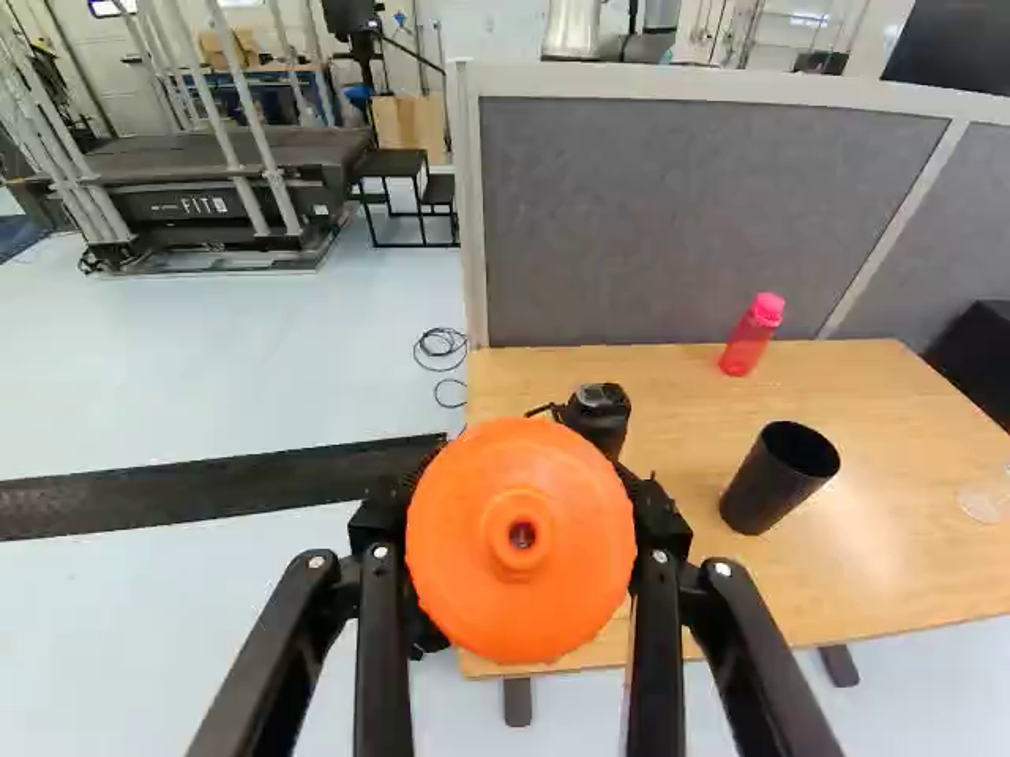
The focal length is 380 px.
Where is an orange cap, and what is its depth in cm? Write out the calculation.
Location: (521, 527)
Endpoints: (406, 540), (633, 540)
Apparent span = 633 - 406 = 227 px
True span ≈ 6.6 cm
Depth = focal length · true span / apparent span = 380 · 6.6 / 227 = 11.0 cm
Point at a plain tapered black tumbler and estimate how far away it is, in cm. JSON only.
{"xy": [791, 473], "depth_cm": 43.4}
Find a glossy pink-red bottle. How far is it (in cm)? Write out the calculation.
Location: (755, 330)
Endpoints: (729, 375), (775, 296)
Apparent span = √((775 - 729)² + (375 - 296)²) = 91 px
True span ≈ 17.2 cm
Depth = focal length · true span / apparent span = 380 · 17.2 / 91 = 71.8 cm
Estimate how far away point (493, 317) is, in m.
0.804
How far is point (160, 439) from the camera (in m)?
1.481
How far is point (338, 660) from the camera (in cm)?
97.4
